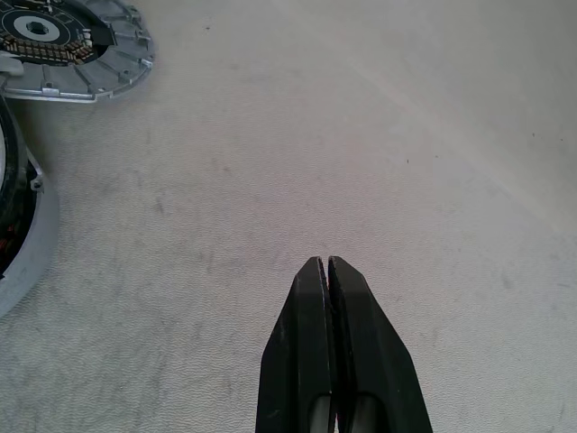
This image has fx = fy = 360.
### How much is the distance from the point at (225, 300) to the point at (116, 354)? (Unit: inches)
1.9 inches

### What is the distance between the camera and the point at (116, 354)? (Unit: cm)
13.3 centimetres

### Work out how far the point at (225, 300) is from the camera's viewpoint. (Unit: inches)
6.2 inches

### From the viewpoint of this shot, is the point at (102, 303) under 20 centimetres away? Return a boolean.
True

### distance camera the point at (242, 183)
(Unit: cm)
18.3 centimetres

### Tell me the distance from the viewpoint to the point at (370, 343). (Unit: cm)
6.8 centimetres

